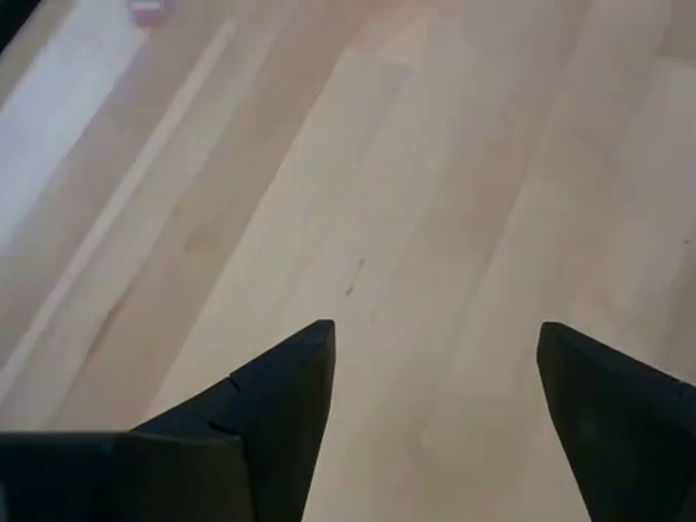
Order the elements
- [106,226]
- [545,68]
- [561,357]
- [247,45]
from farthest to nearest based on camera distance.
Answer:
[247,45], [106,226], [545,68], [561,357]

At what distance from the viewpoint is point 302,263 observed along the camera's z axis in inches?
10.90

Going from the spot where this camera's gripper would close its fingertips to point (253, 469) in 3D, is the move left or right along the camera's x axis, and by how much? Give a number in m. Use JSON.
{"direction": "left", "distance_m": 0.034}

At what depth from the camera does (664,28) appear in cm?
27.5

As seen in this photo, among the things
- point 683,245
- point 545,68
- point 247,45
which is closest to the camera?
point 683,245

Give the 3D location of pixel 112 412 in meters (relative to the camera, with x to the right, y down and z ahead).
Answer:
(-0.130, 0.085, 0.273)

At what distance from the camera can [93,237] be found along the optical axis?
31.0 cm

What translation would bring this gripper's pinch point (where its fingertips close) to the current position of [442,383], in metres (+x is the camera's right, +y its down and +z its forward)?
(0.029, 0.044, 0.133)

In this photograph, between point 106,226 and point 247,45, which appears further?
point 247,45

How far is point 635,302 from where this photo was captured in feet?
0.762

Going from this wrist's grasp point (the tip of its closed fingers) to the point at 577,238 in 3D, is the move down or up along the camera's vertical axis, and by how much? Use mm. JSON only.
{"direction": "up", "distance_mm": 33}

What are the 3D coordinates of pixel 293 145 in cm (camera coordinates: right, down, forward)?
(-3.3, -7.3, 30.2)

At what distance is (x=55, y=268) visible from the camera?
12.16 inches

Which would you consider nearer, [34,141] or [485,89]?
[485,89]

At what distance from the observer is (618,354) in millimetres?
80

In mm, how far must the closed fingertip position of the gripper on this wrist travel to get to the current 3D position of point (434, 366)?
143

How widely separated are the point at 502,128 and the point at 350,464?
0.687ft

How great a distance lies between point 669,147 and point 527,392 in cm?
16.4

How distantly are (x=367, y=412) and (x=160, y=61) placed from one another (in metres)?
0.279

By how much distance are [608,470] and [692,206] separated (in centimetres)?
23.1

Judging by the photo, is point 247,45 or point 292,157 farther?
point 247,45

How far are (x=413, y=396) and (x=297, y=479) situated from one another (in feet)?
0.559

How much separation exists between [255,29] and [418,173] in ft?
0.533

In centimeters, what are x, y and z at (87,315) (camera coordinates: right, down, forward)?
(-15.4, 3.3, 29.5)

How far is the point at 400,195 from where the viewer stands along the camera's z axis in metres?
0.277

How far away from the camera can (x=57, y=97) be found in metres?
0.351

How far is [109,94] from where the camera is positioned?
0.343 metres
